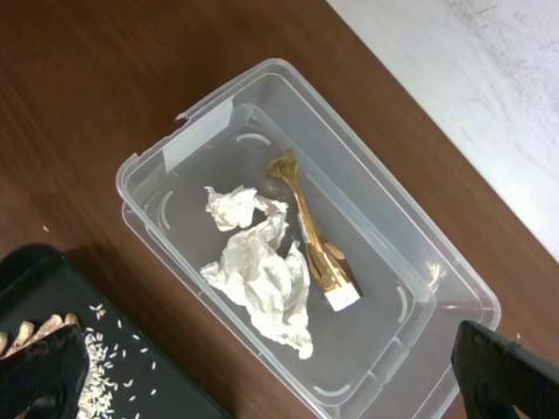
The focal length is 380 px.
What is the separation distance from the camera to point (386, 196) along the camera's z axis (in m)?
0.37

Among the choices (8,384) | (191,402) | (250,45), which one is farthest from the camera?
(250,45)

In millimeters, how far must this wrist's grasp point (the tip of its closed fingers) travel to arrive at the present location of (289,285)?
274

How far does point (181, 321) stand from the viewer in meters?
0.36

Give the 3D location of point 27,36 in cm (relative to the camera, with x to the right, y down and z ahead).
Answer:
(-25.8, -17.7, 38.0)

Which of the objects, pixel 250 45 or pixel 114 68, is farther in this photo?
pixel 250 45

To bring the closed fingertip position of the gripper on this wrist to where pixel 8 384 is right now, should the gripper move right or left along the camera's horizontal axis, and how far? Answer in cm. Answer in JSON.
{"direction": "left", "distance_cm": 4.7}

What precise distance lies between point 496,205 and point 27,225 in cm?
54.7

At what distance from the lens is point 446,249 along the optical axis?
35.8cm

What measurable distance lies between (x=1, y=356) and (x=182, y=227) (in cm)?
18.6

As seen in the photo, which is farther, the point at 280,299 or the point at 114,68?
the point at 114,68

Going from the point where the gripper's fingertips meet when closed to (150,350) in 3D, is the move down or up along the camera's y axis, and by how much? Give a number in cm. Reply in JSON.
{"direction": "down", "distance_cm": 9.7}

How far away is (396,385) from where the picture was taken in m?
0.38

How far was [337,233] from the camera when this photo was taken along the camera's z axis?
0.42 meters

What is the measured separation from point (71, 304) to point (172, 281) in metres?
0.09

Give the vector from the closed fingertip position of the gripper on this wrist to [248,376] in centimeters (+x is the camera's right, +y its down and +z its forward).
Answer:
(-2.8, 13.0, 27.5)

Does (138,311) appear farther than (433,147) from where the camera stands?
No

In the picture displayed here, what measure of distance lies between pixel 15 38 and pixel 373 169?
38.1 cm

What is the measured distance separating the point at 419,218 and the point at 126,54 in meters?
0.35

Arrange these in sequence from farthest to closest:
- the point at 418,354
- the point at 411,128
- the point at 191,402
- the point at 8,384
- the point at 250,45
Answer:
the point at 411,128 > the point at 250,45 > the point at 418,354 > the point at 191,402 > the point at 8,384

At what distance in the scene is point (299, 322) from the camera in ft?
1.22

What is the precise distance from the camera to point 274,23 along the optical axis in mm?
464

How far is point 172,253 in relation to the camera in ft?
1.11

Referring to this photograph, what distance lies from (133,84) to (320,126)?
8.10 inches

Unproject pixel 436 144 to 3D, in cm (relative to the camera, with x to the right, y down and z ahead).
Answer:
(20.5, -8.5, 49.6)

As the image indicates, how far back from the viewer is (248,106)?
1.309 feet

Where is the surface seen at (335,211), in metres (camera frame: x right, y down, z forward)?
(0.064, 0.002, 0.430)
